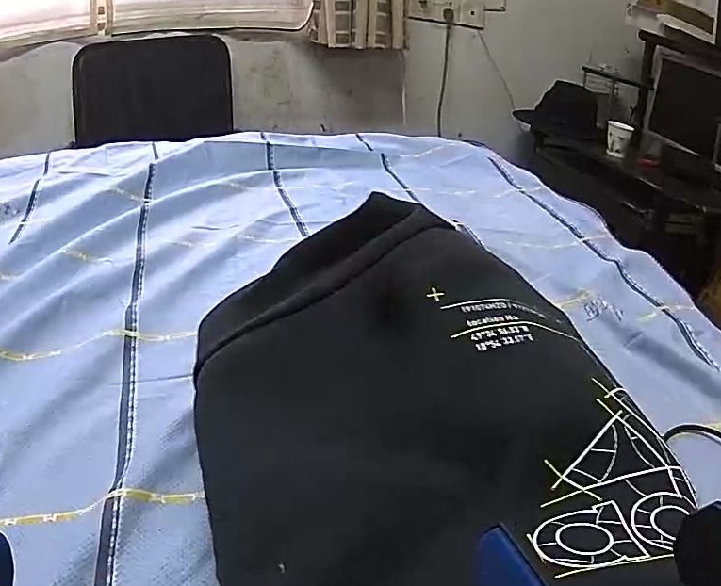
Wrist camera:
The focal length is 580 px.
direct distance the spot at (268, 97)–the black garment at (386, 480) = 1.54 metres
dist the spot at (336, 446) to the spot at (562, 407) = 0.08 metres
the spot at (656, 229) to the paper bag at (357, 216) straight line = Not in frame
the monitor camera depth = 1.46 metres
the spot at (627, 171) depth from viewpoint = 1.30 metres
